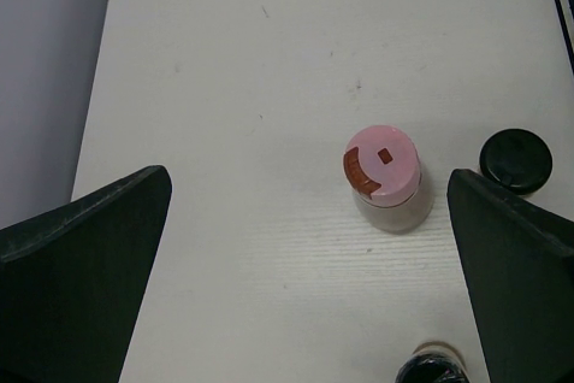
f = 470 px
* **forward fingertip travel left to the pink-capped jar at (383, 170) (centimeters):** 7.9
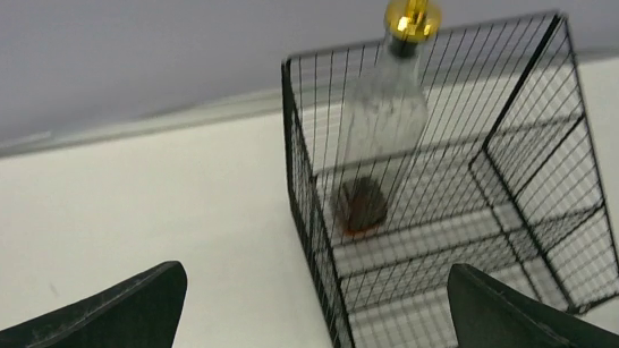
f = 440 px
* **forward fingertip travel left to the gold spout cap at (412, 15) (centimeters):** 18.7
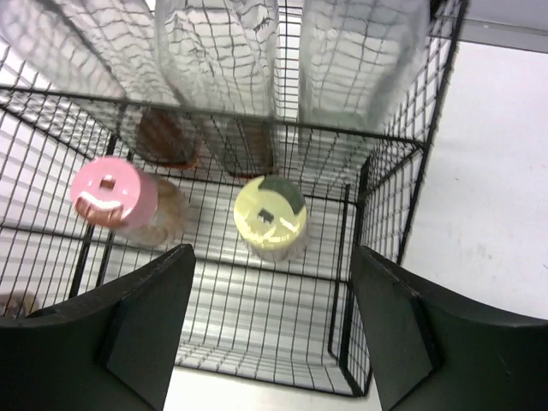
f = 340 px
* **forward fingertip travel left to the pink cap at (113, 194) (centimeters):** 6.3
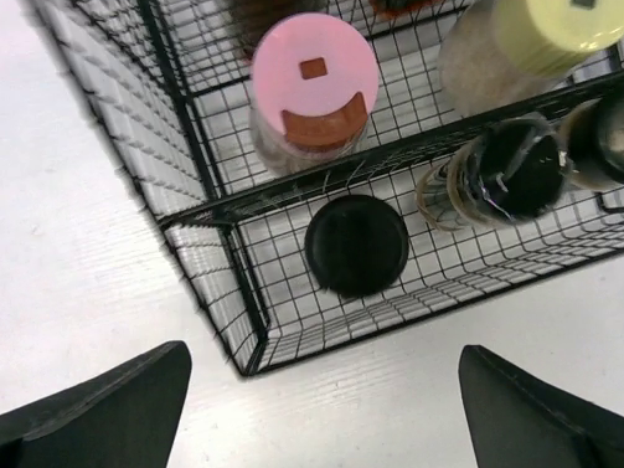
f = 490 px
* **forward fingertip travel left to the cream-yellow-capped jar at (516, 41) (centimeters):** 12.2
